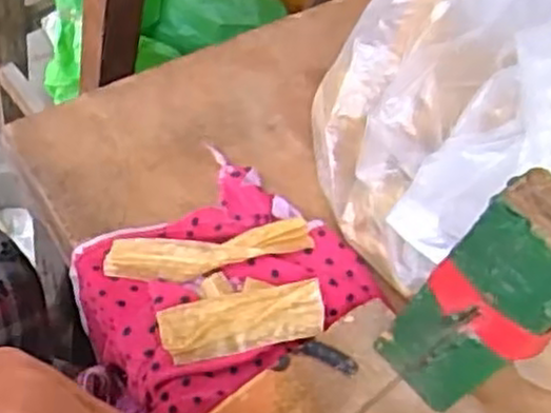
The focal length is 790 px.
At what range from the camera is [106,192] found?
376 mm

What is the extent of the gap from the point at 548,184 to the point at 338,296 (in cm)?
12.7

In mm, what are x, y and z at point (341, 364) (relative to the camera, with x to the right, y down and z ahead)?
(27, 66, 334)

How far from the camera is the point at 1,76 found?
808 millimetres

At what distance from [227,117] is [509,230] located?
19.5cm

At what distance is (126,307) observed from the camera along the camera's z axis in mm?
344

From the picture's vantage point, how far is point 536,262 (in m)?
0.253

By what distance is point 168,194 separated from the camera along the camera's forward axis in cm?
38.2

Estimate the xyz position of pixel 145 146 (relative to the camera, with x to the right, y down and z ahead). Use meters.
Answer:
(-0.065, -0.030, 0.396)

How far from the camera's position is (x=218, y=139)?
405 mm

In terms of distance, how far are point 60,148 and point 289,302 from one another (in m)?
0.137

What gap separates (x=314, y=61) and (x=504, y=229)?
0.705 ft

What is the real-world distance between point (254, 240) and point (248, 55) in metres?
0.132

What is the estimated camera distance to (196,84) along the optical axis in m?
0.429

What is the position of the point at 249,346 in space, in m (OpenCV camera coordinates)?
(-0.012, 0.060, 0.338)

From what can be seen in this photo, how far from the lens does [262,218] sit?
0.380 metres

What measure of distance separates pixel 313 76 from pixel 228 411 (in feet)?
0.664

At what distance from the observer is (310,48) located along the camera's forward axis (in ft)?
1.484
